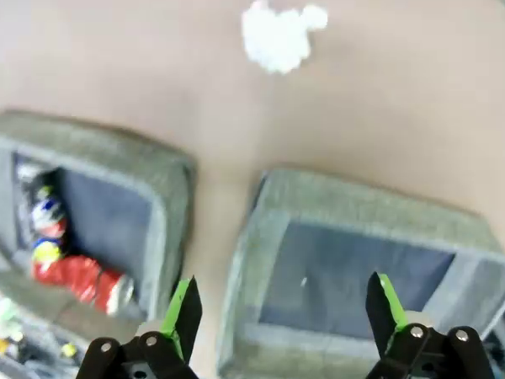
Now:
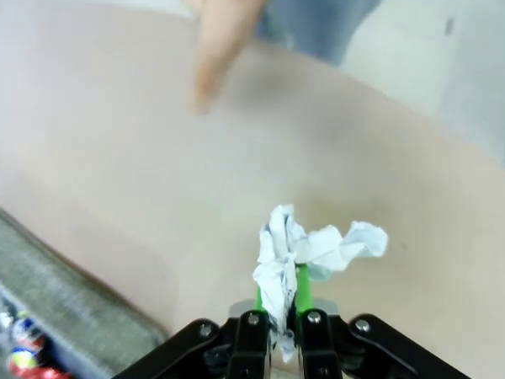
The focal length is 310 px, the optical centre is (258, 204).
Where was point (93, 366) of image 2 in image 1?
[130, 185]
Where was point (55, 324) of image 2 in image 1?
[85, 161]
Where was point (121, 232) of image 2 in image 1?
[139, 73]
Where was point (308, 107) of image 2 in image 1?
out of view
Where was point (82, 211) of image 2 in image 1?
[97, 69]
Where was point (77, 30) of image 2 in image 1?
out of view
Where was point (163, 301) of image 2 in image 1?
[186, 128]
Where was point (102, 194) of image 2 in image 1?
[116, 45]
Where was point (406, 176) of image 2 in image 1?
out of view
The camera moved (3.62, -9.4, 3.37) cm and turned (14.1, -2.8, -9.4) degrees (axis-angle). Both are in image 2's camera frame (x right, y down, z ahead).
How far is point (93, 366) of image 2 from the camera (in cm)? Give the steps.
Match in image 1: (130, 185)
Lens distortion: too large to triangulate
Depth by eye ≈ 18.1 cm
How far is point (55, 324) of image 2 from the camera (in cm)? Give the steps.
Match in image 1: (85, 161)
Lens distortion: too large to triangulate
Depth by eye ≈ 19.1 cm
